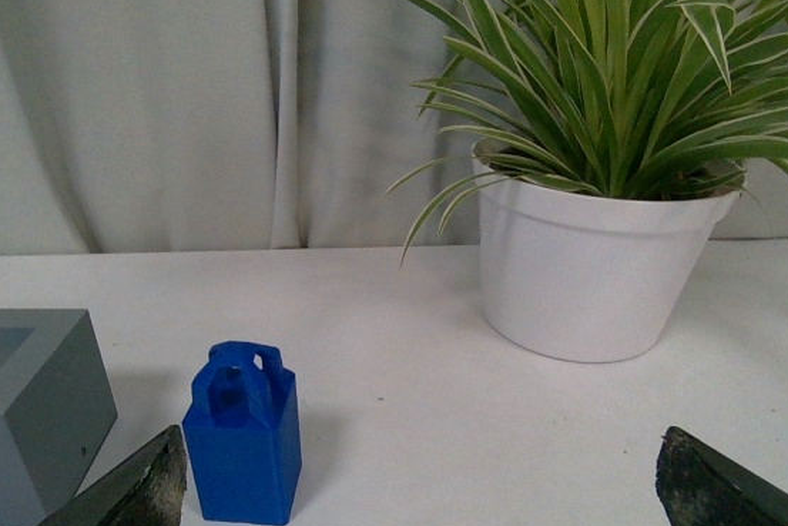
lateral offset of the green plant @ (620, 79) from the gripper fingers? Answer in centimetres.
Right 14.1 centimetres

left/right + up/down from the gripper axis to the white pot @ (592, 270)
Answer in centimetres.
Right 13.7 centimetres, down 8.9 centimetres

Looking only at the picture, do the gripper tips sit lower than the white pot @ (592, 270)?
Yes

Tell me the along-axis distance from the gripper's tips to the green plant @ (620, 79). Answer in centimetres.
27.9 centimetres

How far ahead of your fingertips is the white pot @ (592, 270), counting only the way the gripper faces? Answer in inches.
10.0 inches

